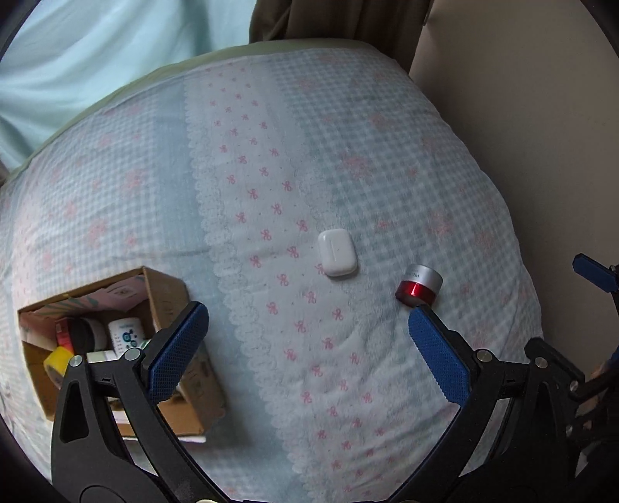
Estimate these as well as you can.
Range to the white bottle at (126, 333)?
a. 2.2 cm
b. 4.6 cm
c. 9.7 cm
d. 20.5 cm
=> d
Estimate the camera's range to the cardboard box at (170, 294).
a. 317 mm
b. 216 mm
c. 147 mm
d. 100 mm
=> b
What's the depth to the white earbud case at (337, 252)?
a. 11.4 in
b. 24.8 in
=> a
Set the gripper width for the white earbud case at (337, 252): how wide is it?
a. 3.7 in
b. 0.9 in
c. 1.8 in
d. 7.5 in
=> c
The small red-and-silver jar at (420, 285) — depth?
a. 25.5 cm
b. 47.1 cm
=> a
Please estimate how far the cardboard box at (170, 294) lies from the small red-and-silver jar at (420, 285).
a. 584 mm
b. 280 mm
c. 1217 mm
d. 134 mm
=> b
